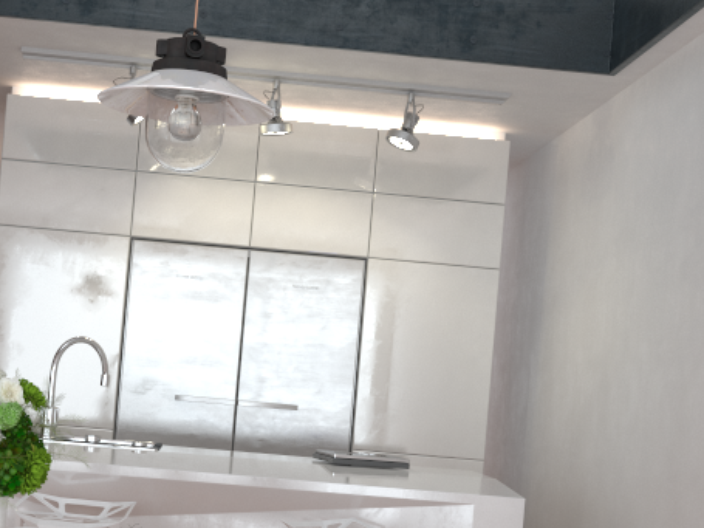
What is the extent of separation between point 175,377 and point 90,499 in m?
1.92

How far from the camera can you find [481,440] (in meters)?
6.54

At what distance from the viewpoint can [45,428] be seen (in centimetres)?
285

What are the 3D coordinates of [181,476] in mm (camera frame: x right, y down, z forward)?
(-564, 703, 4497)

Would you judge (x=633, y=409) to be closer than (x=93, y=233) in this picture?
Yes

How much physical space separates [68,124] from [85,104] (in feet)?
0.41

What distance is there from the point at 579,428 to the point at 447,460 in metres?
0.85

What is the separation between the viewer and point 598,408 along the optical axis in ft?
18.5

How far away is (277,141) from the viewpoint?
656cm

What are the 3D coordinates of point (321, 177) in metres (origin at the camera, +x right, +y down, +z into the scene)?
(-0.15, -0.41, 6.57)

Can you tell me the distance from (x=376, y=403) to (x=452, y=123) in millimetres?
1392

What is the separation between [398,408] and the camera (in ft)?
21.4

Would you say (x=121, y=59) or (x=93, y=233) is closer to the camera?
(x=121, y=59)

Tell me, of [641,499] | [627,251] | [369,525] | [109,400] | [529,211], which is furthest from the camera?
[529,211]

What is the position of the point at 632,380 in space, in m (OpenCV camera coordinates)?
(1.05, 0.44, 5.22)

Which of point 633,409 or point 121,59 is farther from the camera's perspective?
point 121,59

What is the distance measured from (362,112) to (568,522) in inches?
84.4

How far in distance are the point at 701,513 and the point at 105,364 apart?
89.1 inches

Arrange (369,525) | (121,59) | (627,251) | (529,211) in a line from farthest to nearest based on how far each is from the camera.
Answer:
(529,211) → (121,59) → (627,251) → (369,525)

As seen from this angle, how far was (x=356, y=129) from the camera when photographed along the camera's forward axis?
6606 mm

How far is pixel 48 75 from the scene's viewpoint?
20.6ft

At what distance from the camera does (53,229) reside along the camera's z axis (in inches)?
253

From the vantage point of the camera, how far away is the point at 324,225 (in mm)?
6551
